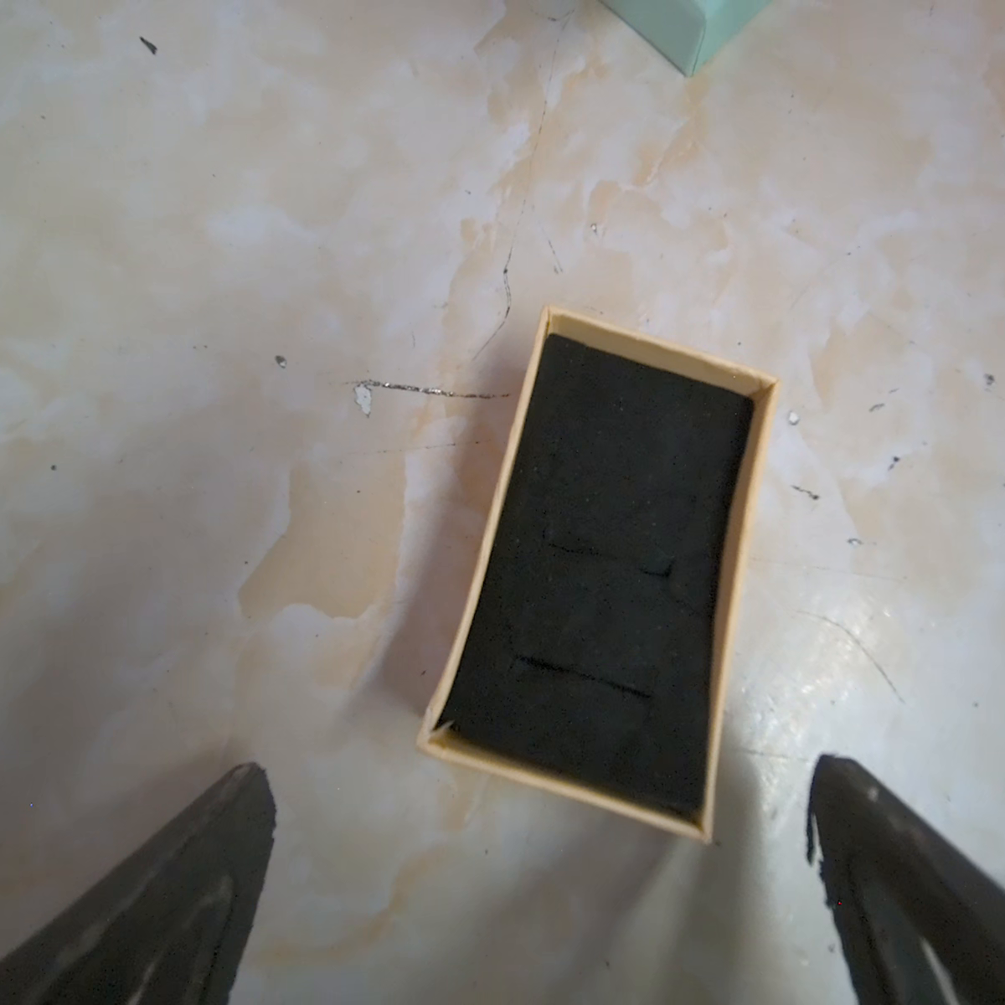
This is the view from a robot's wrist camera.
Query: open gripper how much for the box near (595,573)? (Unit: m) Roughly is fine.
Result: 0.04 metres
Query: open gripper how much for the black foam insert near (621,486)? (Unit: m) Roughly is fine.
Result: 0.04 metres
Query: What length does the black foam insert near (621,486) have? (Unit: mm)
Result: 68 millimetres
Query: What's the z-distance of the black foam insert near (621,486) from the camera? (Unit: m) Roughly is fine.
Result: 0.10 metres
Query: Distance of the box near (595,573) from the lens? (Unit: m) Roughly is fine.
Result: 0.10 metres
